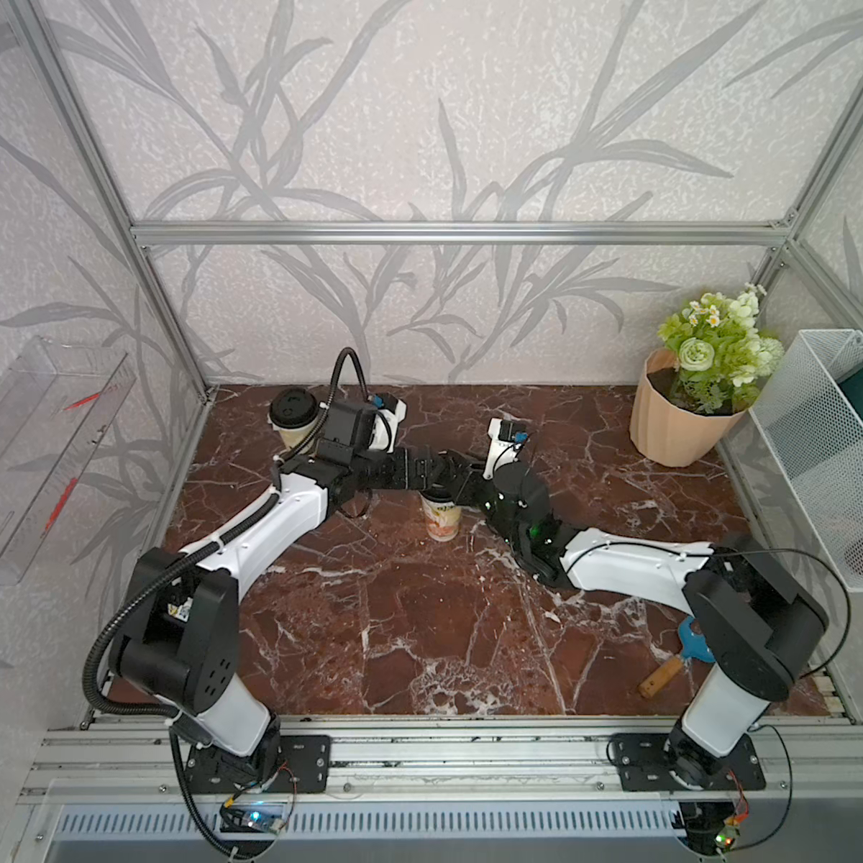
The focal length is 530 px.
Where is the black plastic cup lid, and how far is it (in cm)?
(288, 408), 94.0 cm
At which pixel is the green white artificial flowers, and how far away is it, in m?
(719, 346), 0.886 m
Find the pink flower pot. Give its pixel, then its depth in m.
(672, 433), 0.994 m
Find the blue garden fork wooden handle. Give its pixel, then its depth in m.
(658, 678), 0.815 m
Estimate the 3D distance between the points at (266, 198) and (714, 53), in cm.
73.5
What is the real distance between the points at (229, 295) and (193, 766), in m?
0.83
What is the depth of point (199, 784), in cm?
73.3
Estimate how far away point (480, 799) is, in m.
0.73
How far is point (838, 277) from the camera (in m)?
0.88
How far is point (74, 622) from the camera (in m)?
0.85
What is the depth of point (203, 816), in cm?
71.0
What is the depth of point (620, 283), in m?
1.07
